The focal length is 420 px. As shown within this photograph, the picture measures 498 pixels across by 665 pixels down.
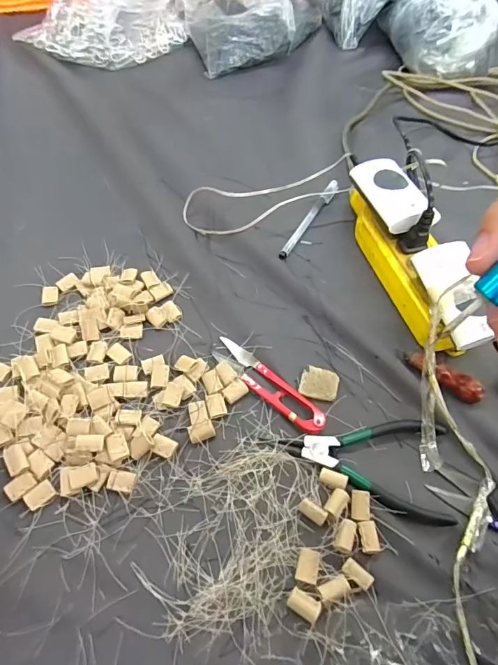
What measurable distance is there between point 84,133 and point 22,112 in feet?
0.326

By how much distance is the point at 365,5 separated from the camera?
0.645 metres

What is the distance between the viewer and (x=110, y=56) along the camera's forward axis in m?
0.630

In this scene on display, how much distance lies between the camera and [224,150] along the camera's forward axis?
53.5 centimetres

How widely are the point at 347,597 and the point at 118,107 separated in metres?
0.597

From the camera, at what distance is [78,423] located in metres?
0.329

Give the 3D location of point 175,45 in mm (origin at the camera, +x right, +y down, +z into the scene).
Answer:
(-115, -449, 662)

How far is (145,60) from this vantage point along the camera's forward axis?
0.644 m

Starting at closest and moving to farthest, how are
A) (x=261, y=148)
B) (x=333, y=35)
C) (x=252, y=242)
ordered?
(x=252, y=242) < (x=261, y=148) < (x=333, y=35)

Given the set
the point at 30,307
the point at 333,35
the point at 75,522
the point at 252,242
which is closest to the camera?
the point at 75,522

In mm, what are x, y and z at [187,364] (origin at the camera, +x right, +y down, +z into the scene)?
(-53, 28, 365)

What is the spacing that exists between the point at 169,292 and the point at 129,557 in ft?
0.749

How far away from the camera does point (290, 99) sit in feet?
1.955

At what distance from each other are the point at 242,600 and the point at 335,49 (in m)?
0.744

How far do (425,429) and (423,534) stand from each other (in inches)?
3.03

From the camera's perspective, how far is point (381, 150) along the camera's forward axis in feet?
1.817

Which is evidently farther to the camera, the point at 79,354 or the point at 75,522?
the point at 79,354

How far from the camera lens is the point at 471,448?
321mm

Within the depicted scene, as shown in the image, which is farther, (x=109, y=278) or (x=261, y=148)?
(x=261, y=148)

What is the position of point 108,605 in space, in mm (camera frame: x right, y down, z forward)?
(-92, 178, 276)

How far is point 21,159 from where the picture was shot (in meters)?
0.511

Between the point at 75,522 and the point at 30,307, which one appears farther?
the point at 30,307

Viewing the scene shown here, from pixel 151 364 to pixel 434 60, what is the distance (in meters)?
0.596
